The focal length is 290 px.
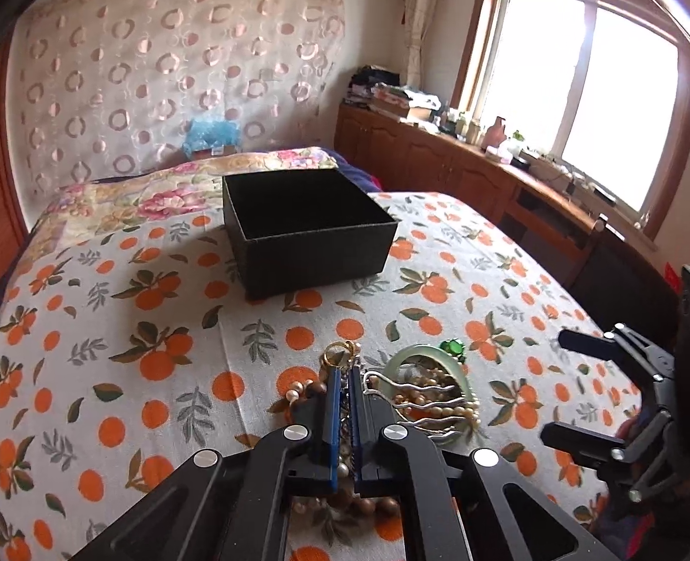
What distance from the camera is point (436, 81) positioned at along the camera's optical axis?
167.7 cm

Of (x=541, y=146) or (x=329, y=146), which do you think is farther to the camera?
(x=329, y=146)

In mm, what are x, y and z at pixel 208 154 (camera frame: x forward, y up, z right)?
(1548, 803, -849)

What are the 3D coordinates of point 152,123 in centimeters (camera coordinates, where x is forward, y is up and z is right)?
(135.5, 104.2, -122.8)

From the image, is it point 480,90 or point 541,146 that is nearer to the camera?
point 541,146

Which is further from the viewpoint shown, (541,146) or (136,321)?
(541,146)

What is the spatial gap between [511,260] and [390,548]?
1.219 ft

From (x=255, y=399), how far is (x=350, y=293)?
0.400 feet

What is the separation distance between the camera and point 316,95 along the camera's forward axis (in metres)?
1.839

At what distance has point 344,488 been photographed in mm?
115

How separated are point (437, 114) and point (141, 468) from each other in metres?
2.106

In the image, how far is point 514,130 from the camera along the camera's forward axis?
4.226 ft

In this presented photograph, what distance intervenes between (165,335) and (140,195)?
1.072 m

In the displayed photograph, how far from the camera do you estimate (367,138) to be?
187.6 cm

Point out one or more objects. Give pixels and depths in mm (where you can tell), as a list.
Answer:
- window (580,86)
- gold ring (339,350)
- wooden cabinet (463,171): 1342 mm
- open black box (307,232)

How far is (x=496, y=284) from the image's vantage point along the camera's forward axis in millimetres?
305

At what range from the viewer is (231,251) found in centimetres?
26.0

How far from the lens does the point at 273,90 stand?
1.664 metres
